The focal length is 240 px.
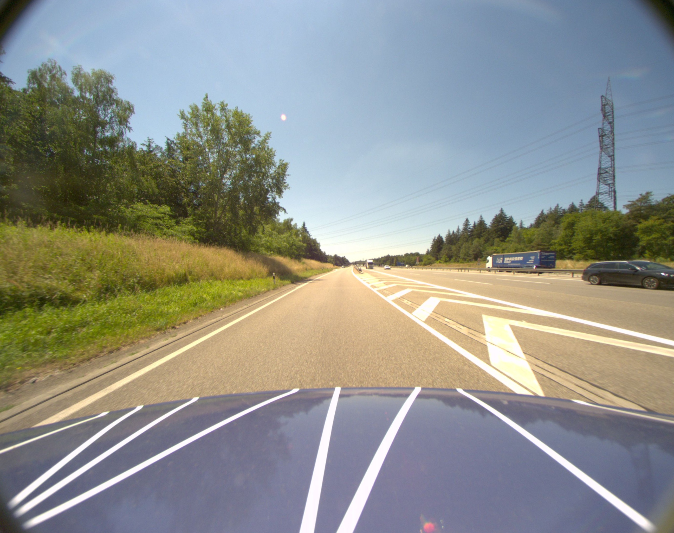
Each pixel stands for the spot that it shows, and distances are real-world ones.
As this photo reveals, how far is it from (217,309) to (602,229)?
275 feet

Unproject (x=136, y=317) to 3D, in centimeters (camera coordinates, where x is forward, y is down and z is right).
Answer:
(636, 131, -541)

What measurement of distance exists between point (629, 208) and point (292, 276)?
3228 inches

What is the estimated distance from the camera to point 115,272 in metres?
7.39

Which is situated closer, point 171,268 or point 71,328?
point 71,328

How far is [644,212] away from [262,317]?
291 feet

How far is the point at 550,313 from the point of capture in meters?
7.98

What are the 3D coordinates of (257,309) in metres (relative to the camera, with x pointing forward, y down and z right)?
(9.46, 1.61, -3.24)

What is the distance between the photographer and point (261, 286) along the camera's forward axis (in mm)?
15986

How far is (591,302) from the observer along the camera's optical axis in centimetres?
994

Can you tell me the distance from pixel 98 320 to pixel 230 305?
4.83 m

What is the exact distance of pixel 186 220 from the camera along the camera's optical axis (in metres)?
32.0

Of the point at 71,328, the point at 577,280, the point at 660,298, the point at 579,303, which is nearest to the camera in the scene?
the point at 71,328

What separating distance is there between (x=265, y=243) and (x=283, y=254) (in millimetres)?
6693

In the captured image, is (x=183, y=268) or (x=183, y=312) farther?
(x=183, y=268)

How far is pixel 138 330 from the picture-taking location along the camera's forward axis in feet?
19.0

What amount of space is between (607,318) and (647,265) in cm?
5854

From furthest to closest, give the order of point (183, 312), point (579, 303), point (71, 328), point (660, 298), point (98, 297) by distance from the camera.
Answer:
point (660, 298) → point (579, 303) → point (183, 312) → point (98, 297) → point (71, 328)

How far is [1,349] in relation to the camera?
377 cm

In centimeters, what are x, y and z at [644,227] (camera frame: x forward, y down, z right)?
(4747, -837, 6134)

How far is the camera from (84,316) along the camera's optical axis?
5.41m

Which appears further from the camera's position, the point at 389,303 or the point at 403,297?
the point at 403,297

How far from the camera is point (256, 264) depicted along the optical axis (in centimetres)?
2119
